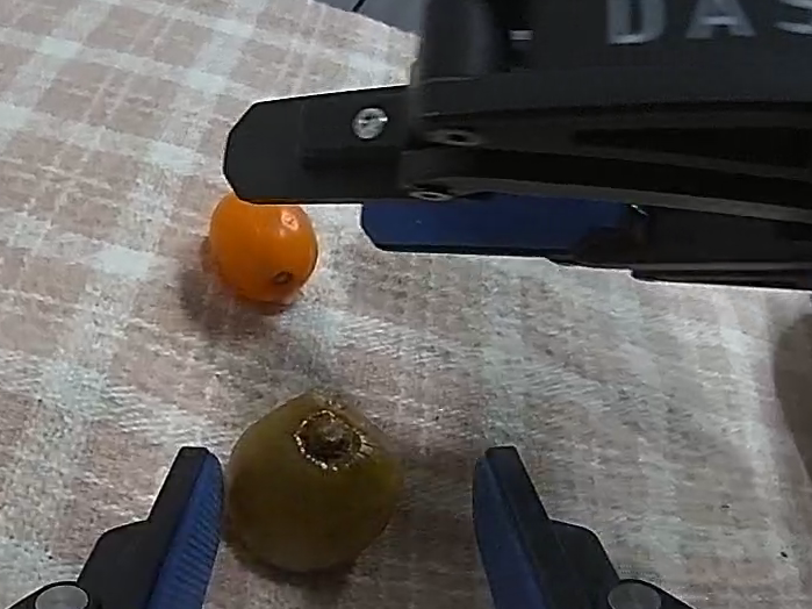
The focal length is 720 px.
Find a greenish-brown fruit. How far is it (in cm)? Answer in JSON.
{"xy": [315, 482], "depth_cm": 11.6}
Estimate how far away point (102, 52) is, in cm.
20.6
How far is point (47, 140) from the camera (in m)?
0.17
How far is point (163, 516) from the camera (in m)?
0.10
